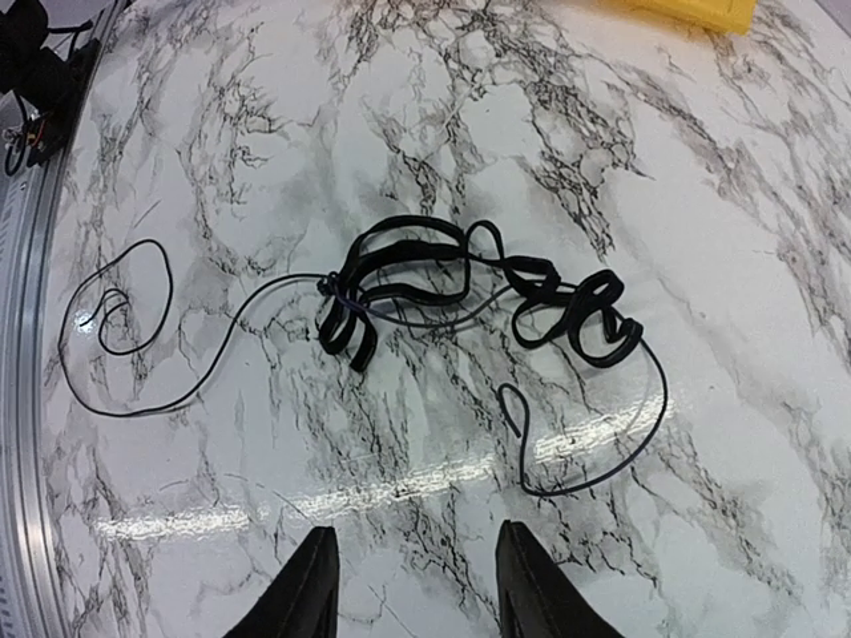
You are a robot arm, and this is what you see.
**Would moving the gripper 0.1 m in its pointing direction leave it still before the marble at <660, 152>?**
Yes.

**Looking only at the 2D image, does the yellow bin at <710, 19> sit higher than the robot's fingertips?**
Yes.

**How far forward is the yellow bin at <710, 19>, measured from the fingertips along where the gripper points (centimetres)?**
20.4 cm.

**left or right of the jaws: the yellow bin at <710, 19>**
Right.

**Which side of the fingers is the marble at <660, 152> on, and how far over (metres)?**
0.133 m right.

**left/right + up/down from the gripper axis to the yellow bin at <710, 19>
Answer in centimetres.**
18.7 cm right / 16.6 cm up.

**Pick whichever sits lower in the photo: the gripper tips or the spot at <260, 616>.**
The spot at <260, 616>.

